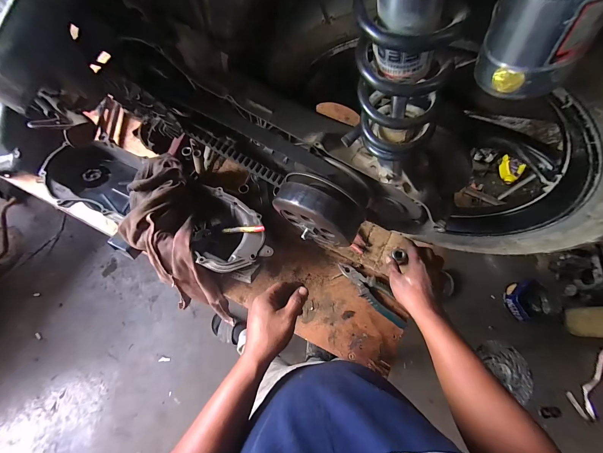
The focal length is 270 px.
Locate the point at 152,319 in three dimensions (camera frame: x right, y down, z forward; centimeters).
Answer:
(-67.4, 42.2, 120.4)

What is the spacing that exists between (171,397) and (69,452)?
0.41 meters

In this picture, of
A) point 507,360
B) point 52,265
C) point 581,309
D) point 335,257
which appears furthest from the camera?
point 52,265

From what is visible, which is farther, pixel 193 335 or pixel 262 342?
pixel 193 335

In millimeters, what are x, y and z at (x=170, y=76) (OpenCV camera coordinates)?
(-170, -194, 345)

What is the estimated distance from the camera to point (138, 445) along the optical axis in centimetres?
104.1

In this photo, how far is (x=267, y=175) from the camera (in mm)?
422

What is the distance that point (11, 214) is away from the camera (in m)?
1.29

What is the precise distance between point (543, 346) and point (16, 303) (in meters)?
2.36

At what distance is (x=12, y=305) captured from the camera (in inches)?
47.69

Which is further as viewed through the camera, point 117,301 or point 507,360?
point 117,301

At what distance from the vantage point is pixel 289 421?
284 millimetres

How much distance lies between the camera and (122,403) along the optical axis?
3.485ft

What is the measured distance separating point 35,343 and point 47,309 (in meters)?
0.15

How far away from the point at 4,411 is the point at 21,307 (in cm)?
41.6

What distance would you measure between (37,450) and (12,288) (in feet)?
2.25

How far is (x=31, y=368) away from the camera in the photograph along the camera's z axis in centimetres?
118.0

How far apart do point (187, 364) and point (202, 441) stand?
965 mm

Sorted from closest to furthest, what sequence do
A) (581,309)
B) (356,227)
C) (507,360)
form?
(356,227)
(507,360)
(581,309)

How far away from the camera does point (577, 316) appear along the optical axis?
3.618 feet

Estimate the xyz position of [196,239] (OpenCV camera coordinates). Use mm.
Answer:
(-232, 30, 587)

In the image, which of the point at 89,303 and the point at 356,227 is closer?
the point at 356,227

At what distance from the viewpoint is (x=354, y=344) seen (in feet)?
1.74
